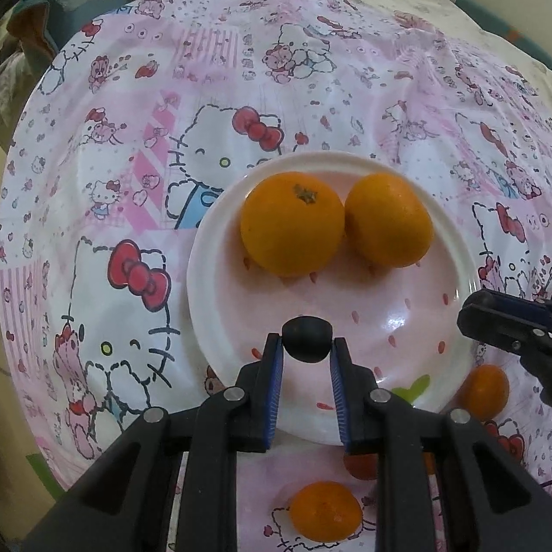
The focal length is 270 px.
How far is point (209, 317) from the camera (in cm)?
13.4
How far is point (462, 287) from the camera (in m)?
0.18
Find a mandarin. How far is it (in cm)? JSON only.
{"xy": [292, 215], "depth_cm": 13.2}
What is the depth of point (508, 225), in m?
0.21
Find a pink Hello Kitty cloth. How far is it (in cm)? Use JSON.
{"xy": [162, 102], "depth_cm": 18.7}
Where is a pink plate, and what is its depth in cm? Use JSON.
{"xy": [395, 319], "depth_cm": 17.8}
